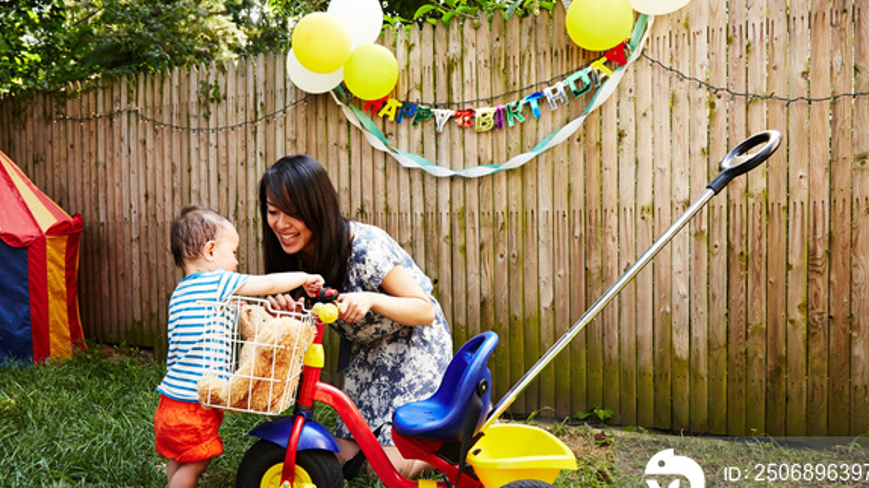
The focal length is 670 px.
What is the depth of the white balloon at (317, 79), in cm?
395.7
